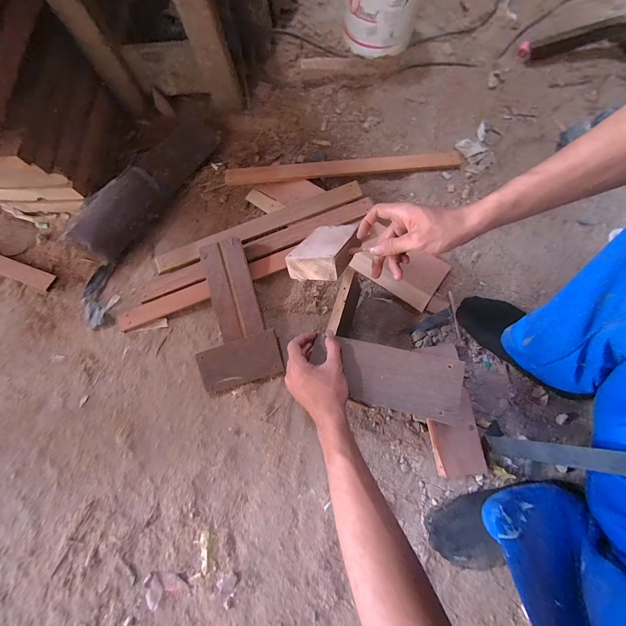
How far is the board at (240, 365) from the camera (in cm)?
49.5
